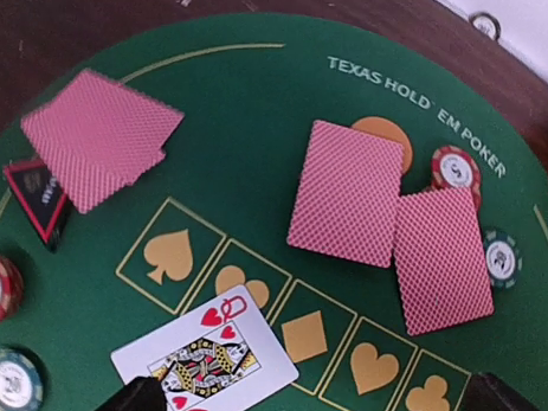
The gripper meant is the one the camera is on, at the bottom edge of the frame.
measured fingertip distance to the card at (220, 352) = 0.131 meters
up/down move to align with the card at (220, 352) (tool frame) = 0.079 meters down
